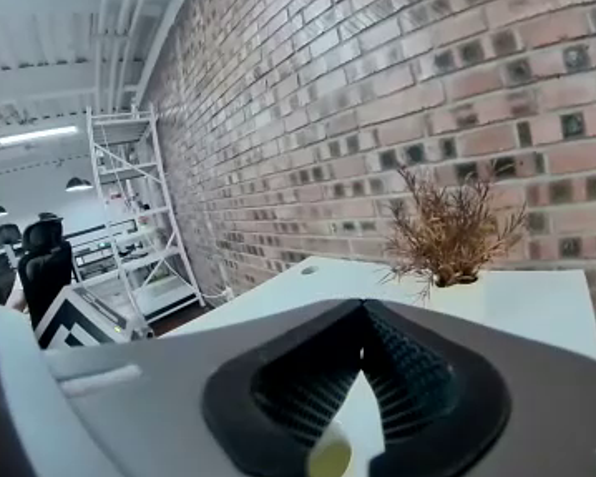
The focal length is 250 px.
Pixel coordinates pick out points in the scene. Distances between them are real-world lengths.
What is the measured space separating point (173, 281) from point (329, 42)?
3036mm

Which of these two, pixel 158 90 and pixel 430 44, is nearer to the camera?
pixel 430 44

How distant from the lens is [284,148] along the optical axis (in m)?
0.851

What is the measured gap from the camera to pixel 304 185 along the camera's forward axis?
83.4cm

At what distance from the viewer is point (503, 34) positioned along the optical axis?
0.255 m

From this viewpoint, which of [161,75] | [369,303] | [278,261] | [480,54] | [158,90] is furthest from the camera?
[158,90]

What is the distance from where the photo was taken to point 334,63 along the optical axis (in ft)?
1.872

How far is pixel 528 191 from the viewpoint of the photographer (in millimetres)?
344

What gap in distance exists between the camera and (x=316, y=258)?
904 mm

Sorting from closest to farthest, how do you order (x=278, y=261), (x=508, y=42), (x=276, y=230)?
(x=508, y=42), (x=276, y=230), (x=278, y=261)

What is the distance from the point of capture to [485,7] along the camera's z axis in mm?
253

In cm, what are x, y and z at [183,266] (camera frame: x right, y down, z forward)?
(-120.0, 31.8, 270.6)

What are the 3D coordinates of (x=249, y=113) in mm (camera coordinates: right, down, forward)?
(-214, -489, 951)

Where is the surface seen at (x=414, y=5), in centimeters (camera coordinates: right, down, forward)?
(22.6, -49.7, 35.2)

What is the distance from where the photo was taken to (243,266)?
1481 mm

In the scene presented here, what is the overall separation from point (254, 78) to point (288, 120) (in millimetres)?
264

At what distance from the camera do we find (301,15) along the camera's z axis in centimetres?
59.0

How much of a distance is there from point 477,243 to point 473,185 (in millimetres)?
207

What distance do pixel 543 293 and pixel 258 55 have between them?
1.111 meters

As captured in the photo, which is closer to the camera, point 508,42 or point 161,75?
point 508,42

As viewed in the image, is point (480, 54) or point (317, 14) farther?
point (317, 14)

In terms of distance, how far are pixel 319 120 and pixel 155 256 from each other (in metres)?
2.311

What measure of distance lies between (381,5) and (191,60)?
1.319 metres
